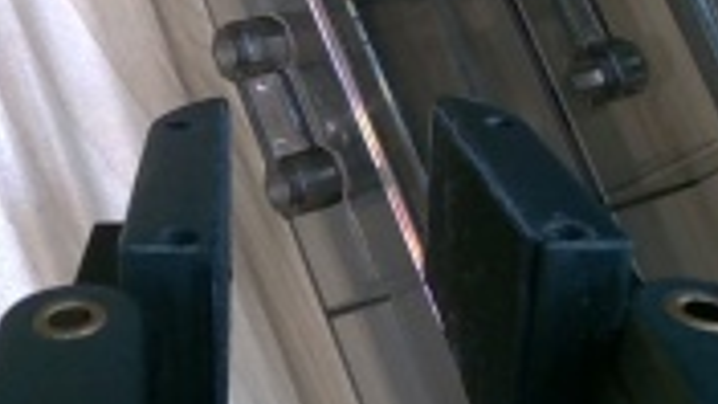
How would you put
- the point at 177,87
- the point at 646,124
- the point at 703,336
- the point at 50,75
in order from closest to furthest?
the point at 703,336 → the point at 646,124 → the point at 50,75 → the point at 177,87

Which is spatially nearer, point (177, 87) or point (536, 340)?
point (536, 340)

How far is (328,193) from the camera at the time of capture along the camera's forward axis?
0.15m

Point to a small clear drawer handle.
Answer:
(279, 120)

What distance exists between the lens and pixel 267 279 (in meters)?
0.21

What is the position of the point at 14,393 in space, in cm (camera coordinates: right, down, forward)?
(-2.4, 1.3, 6.0)

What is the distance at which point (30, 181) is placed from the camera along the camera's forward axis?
176 mm

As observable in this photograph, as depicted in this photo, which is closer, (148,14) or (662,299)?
(662,299)

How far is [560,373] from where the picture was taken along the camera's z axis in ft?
0.26

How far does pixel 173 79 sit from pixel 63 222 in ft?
0.15

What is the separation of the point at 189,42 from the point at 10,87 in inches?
1.90

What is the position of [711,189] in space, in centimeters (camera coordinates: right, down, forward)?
(5.9, -0.3, 15.9)

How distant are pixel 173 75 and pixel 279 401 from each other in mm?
78

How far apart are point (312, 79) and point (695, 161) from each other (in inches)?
2.64

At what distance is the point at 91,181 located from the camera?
18.5cm

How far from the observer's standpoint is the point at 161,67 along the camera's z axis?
204mm

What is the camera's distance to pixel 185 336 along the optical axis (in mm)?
75

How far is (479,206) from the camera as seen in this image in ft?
0.28
